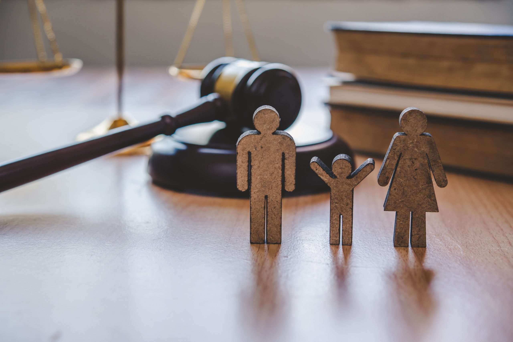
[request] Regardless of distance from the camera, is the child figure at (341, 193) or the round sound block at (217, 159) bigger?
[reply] The round sound block
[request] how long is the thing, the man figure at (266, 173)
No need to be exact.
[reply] 56 millimetres
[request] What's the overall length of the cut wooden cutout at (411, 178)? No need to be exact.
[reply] 56 millimetres
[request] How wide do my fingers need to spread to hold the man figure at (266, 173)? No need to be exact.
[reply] 23 millimetres
